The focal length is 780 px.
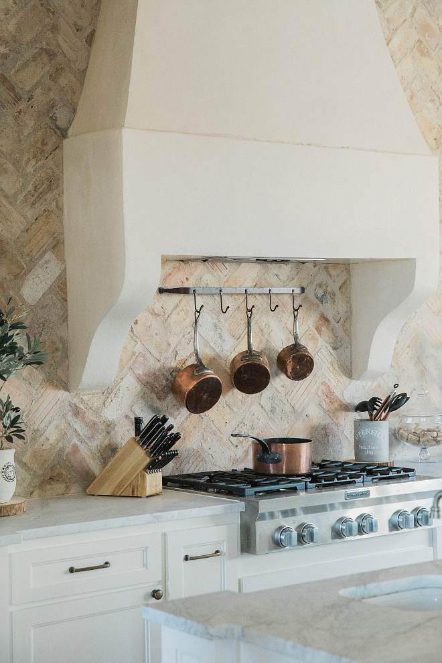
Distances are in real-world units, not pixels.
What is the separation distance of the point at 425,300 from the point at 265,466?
3.53 ft

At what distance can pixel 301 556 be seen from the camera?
285cm

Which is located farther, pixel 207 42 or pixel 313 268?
pixel 313 268

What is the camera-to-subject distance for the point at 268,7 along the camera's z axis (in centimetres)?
304

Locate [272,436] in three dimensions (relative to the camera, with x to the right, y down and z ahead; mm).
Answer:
(236, 480, 3568)

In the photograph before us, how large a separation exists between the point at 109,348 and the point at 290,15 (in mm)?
1483

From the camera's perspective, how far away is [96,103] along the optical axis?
2.92 m

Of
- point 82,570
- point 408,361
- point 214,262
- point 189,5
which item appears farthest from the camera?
point 408,361

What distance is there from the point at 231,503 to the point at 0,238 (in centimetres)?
129

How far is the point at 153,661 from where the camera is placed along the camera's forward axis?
254 centimetres

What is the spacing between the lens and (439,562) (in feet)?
5.54

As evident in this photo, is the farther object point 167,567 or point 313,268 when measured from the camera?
point 313,268

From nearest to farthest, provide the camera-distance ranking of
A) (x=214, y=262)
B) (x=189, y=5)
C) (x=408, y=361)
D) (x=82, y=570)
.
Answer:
(x=82, y=570), (x=189, y=5), (x=214, y=262), (x=408, y=361)

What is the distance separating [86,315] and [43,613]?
1068 mm

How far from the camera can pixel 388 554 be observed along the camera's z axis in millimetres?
3096

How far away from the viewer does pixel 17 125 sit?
2977mm

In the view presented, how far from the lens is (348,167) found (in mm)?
3195

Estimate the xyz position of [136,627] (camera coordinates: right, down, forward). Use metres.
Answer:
(-0.27, 0.95, 2.52)

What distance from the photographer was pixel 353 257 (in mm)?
3221

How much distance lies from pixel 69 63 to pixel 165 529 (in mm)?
1825

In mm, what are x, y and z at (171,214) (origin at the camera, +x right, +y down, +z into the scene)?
(-175, -416, 2795)

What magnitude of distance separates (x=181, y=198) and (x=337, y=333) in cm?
130

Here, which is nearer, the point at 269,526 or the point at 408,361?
the point at 269,526
